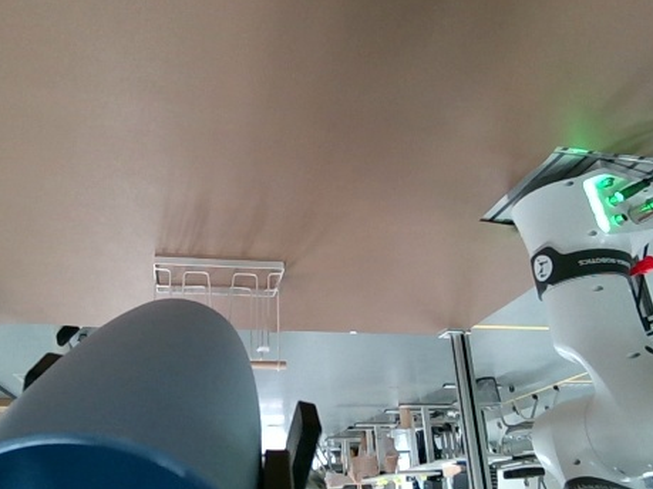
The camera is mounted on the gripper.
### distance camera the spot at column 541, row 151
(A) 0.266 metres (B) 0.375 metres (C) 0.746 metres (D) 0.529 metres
C

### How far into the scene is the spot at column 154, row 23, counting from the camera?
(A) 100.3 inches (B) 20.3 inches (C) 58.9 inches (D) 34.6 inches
B

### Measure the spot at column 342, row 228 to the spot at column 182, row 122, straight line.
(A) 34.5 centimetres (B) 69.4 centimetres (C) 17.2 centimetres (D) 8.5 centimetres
A

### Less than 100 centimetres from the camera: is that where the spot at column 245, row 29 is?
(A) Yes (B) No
A

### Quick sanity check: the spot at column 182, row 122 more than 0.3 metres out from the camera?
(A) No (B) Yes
B

